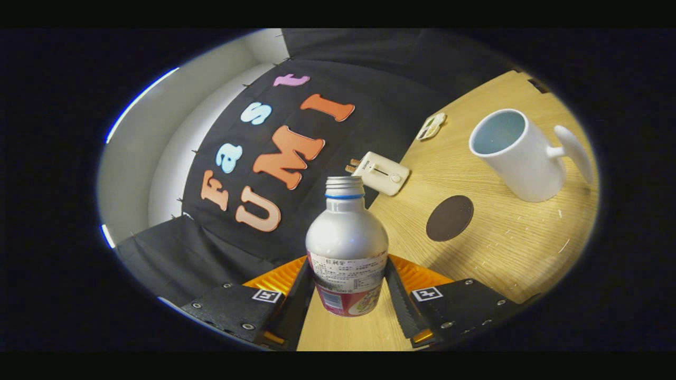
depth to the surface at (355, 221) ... 0.109 metres
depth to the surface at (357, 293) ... 0.108 metres
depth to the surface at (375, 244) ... 0.106 metres
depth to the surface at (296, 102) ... 0.688 metres
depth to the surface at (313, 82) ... 0.654 metres
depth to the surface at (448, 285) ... 0.069 metres
